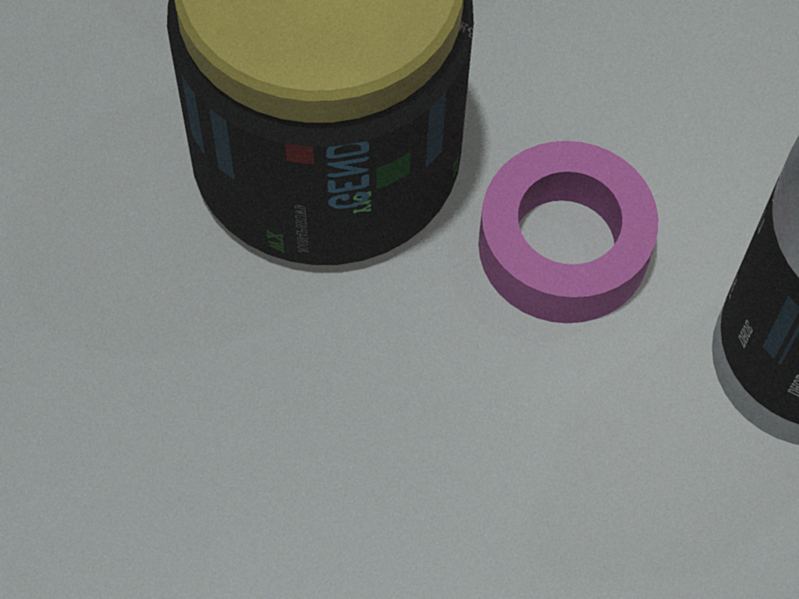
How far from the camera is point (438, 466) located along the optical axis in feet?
1.71

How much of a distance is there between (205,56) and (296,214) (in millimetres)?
65

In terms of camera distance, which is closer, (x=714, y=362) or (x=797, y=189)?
(x=797, y=189)

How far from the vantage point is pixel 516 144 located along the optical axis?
567 millimetres

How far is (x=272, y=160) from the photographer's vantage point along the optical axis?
48.6 cm

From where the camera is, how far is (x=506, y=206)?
536 millimetres

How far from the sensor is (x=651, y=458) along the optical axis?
52.2 cm

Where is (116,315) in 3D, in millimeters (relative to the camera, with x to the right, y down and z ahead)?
(-87, 5, 539)

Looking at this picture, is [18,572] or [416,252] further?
[416,252]

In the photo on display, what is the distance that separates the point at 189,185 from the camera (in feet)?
1.83

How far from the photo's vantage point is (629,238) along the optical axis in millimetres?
532

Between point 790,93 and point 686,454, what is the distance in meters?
0.13

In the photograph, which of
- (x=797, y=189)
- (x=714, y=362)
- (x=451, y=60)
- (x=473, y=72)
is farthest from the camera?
(x=473, y=72)

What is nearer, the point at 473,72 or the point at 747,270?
the point at 747,270

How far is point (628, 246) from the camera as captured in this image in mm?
531

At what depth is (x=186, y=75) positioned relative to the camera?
483mm

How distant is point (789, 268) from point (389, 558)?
144 millimetres

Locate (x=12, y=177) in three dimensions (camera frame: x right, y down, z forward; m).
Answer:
(-0.124, -0.039, 0.559)

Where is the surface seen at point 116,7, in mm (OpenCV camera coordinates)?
(-95, -98, 587)

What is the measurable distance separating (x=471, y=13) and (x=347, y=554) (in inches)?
6.27

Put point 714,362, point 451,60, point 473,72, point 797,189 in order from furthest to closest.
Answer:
point 473,72
point 714,362
point 451,60
point 797,189

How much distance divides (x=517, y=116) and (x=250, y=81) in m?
0.14
